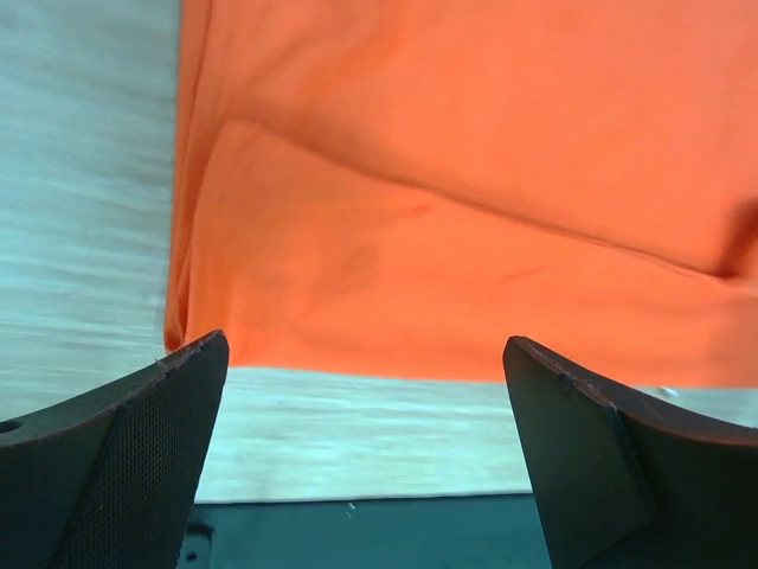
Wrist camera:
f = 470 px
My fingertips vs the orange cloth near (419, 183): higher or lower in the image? Lower.
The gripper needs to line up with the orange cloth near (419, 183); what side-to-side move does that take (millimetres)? Right 25 mm.
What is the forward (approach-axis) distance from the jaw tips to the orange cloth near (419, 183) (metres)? ~0.118 m.
